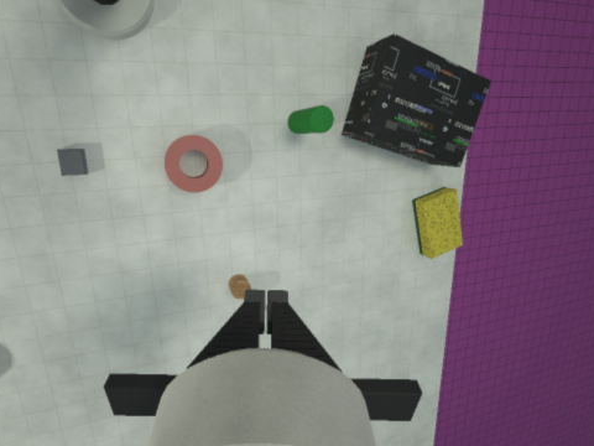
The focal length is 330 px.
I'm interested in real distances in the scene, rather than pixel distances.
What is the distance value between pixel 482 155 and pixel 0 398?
1.62m

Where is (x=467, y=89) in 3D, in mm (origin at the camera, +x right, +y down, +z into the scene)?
(209, -166, 426)

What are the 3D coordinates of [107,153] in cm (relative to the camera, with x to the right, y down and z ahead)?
(-20.7, -7.6, 34.1)

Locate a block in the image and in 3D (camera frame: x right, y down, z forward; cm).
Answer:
[72, 161], at (-23.2, -6.3, 32.1)

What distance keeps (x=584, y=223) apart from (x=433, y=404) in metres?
1.70

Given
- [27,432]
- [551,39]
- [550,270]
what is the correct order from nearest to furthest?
[27,432]
[551,39]
[550,270]

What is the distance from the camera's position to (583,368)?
7.019ft

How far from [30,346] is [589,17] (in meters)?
2.13

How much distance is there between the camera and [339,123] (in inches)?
17.06

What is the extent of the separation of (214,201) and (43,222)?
184 mm

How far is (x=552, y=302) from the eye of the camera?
1.86 meters

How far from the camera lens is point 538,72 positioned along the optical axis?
1.44m

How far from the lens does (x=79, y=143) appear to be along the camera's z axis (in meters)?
0.33

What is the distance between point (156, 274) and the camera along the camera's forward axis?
0.39 metres

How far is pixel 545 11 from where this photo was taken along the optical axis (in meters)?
1.38

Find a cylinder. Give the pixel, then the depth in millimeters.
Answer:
[311, 120], 344 millimeters

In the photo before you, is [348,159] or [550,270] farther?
[550,270]

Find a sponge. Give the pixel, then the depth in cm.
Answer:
[437,222], 50.0 cm

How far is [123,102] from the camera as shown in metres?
0.34

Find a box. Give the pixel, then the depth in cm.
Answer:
[415, 103], 40.3 cm

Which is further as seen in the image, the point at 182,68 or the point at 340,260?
the point at 340,260
